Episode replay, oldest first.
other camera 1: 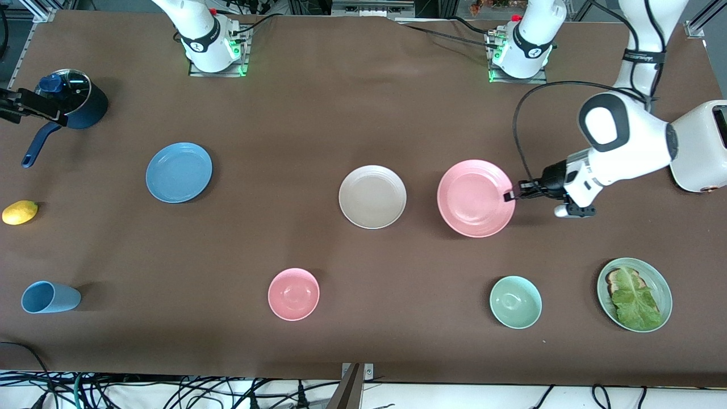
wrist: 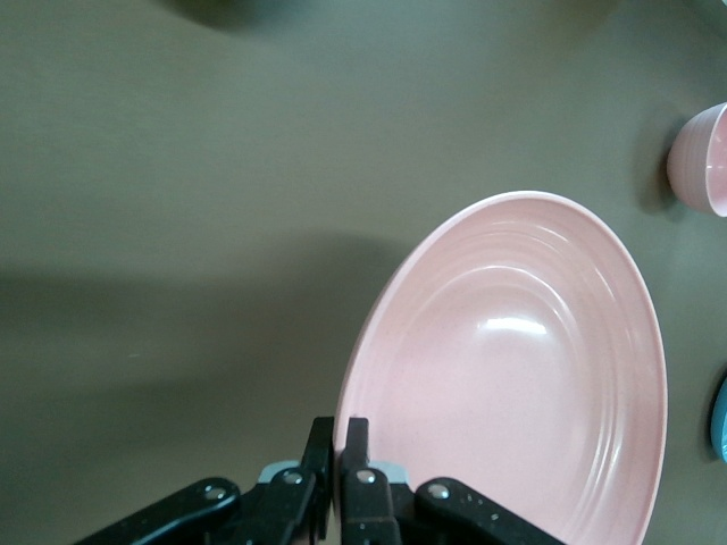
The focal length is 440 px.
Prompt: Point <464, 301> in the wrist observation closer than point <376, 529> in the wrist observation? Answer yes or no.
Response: no

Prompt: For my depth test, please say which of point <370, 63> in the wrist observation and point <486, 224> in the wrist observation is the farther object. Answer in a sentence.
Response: Between point <370, 63> in the wrist observation and point <486, 224> in the wrist observation, the one lying at greater depth is point <370, 63> in the wrist observation.

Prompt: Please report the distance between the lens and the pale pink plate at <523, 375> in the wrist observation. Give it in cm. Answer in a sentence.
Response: The z-distance from the camera to the pale pink plate at <523, 375> in the wrist observation is 20.0 centimetres.

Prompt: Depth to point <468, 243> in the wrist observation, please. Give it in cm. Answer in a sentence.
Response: Measured from the camera, point <468, 243> in the wrist observation is 17.7 centimetres away.

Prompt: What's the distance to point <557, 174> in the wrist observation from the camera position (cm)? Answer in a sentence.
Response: Point <557, 174> in the wrist observation appears at a camera distance of 42.5 centimetres.

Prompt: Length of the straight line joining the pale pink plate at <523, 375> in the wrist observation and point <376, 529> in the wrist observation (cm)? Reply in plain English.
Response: Straight-line distance, the pale pink plate at <523, 375> in the wrist observation to point <376, 529> in the wrist observation: 13.1 centimetres.

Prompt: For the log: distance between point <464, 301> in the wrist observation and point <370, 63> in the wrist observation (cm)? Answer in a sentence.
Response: The distance separating point <464, 301> in the wrist observation and point <370, 63> in the wrist observation is roughly 19.9 centimetres.

